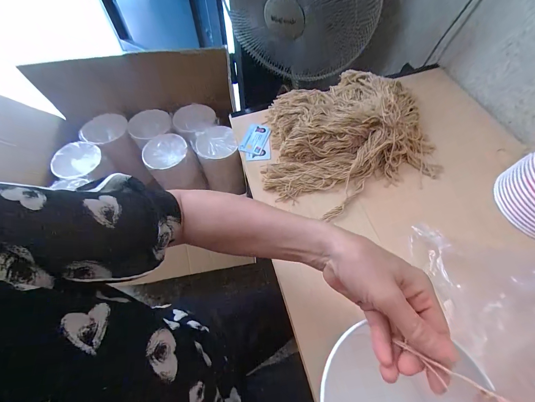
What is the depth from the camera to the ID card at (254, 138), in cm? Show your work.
Edges: (260, 124), (249, 154)
Physical span across the line of sight ≈ 7.4 cm
Apparent span = sqrt((260 - 249)^2 + (154 - 124)^2) = 32 px
Focal length ≈ 250 px
Depth = focal length * physical span / apparent span = 250 * 7.4 / 32 = 57.8 cm
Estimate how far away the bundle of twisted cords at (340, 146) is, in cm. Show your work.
Edges: (262, 174), (419, 114)
Physical span across the line of sight ≈ 36.2 cm
Apparent span = sqrt((419 - 262)^2 + (174 - 114)^2) = 168 px
Depth = focal length * physical span / apparent span = 250 * 36.2 / 168 = 53.9 cm
